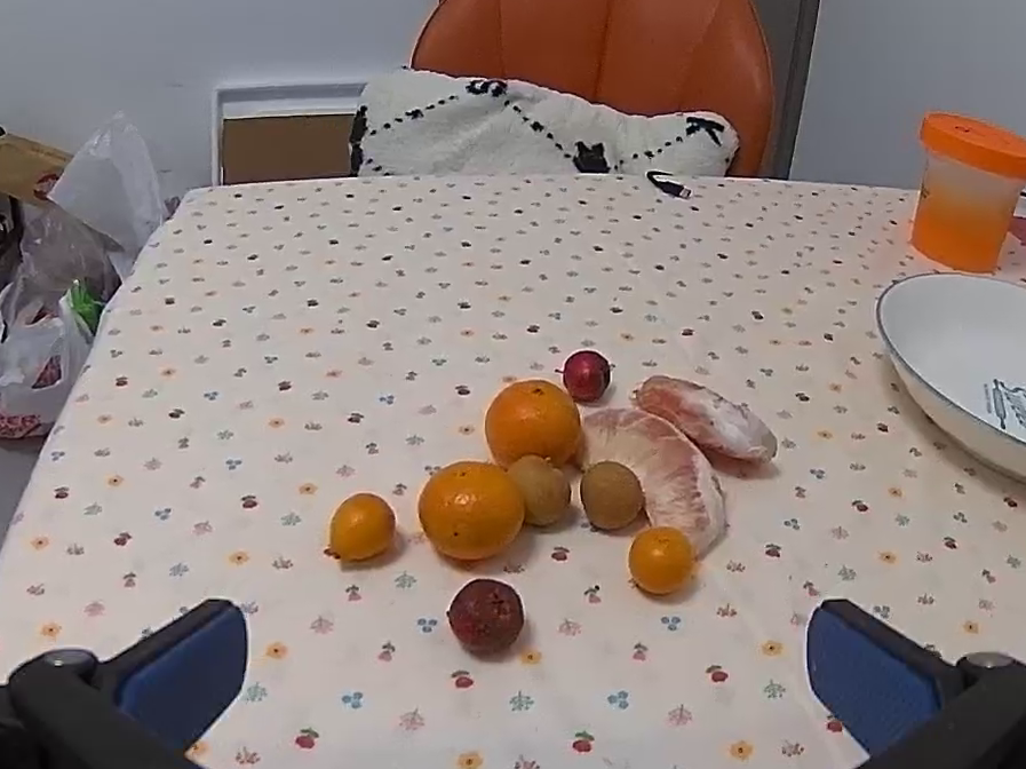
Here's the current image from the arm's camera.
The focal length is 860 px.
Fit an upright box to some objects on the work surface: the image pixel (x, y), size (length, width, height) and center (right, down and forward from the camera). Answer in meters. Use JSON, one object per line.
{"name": "orange fruit", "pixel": [661, 561], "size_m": [0.024, 0.015, 0.022], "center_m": [0.054, 0.068, 0.309]}
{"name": "orange fruit", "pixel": [468, 510], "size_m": [0.037, 0.024, 0.032], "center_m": [-0.016, 0.052, 0.317]}
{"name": "orange fruit", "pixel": [363, 526], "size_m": [0.022, 0.021, 0.019], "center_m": [-0.057, 0.058, 0.316]}

